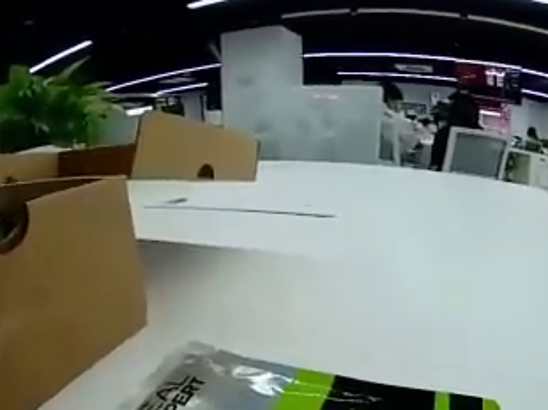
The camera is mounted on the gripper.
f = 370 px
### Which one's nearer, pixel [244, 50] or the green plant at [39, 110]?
the green plant at [39, 110]

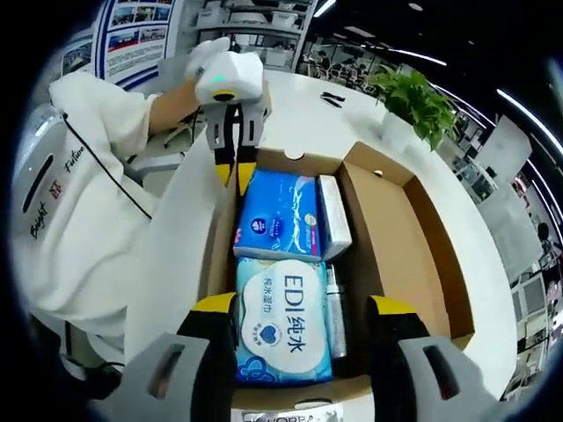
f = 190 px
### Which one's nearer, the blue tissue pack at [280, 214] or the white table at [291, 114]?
the blue tissue pack

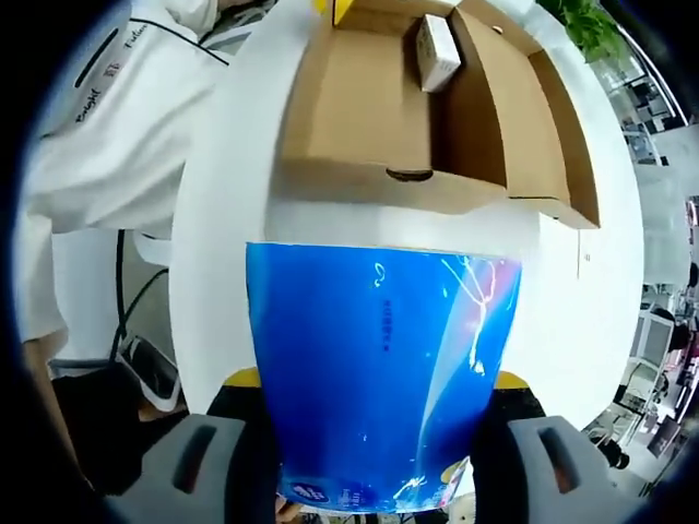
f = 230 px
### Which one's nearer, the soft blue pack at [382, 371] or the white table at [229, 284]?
the soft blue pack

